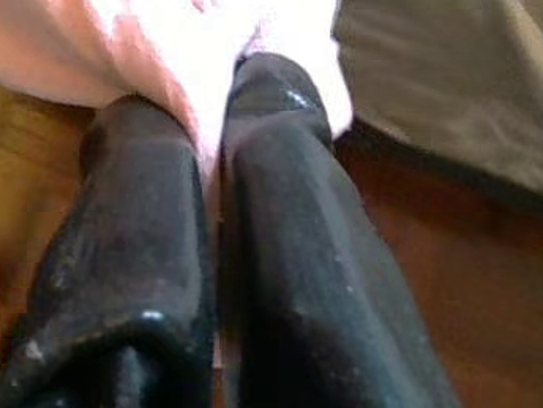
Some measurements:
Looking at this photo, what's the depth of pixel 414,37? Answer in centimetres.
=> roughly 33.7 cm
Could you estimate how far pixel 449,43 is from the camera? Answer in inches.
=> roughly 13.2 in
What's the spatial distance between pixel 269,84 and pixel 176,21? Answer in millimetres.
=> roughly 14 mm
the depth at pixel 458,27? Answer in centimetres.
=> roughly 32.3 cm
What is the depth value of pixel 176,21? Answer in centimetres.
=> roughly 7.6 cm
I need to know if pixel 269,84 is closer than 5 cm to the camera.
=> no
